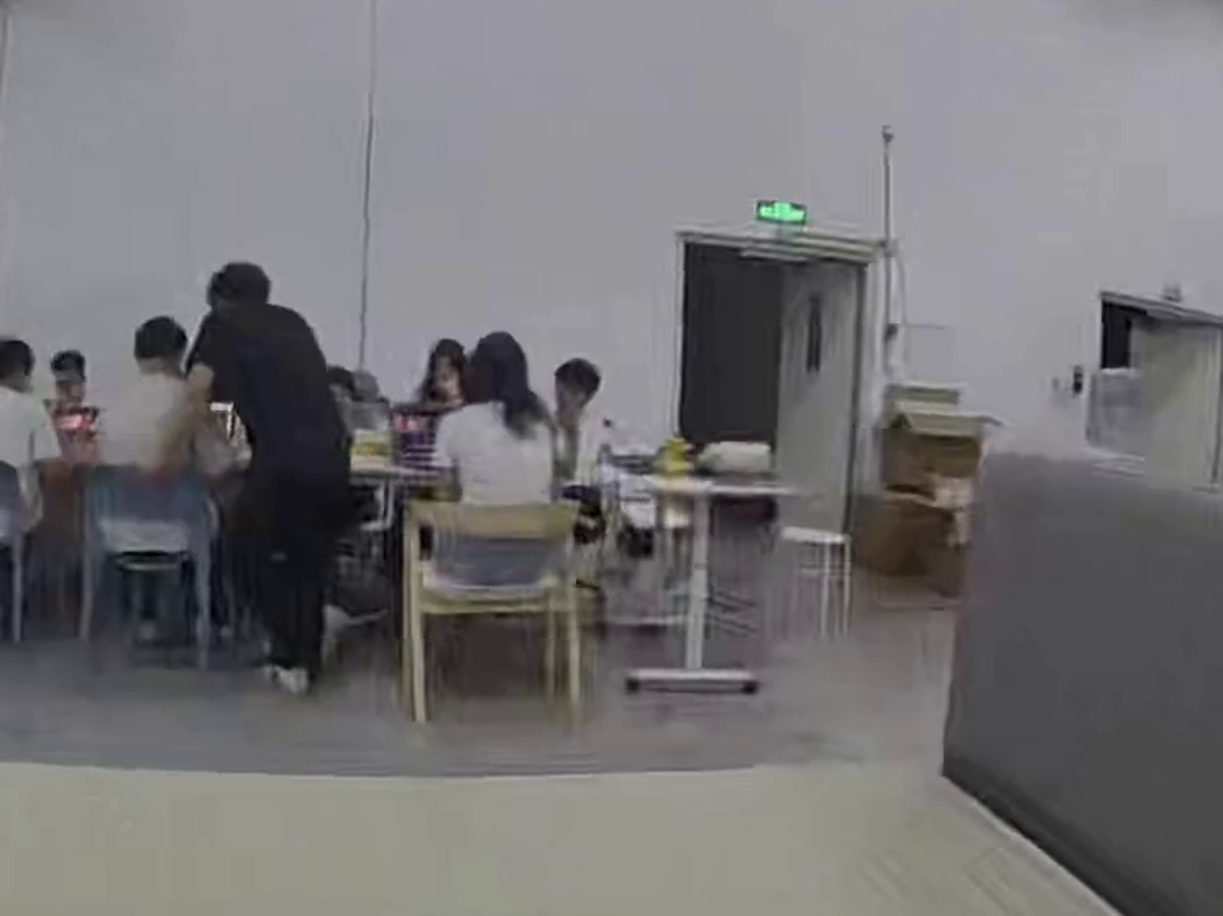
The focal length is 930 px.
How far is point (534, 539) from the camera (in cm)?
290.8
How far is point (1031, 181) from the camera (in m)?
6.106
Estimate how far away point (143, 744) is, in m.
2.613
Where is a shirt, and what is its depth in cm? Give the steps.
Pixel: (260, 353)
Opposite edges: (226, 308), (334, 480)
Size in pixels = √((334 − 226)² + (480 − 308)²) = 203 px
Real size ≈ 67.0 cm
Distance = focal length × real size ÷ size in pixels = 930 × 67.0 ÷ 203 = 306.9 cm
